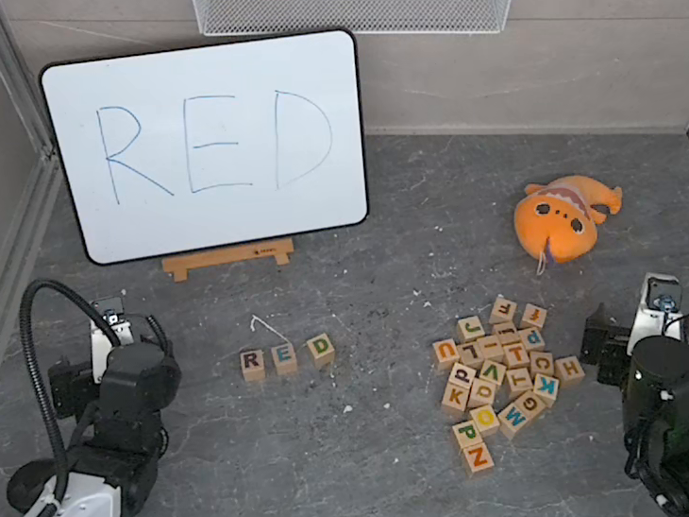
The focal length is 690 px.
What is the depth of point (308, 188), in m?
0.999
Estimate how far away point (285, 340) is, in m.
0.977
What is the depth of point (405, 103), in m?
1.224
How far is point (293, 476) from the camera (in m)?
0.858
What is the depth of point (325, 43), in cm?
91.7
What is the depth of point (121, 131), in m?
0.926
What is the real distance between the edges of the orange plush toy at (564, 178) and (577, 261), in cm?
13.2
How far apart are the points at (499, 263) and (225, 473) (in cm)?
50.2
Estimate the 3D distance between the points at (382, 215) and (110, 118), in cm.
45.1
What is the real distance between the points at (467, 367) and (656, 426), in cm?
29.4
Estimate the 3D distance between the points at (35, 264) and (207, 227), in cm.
30.6
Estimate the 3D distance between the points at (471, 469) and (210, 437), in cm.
33.3
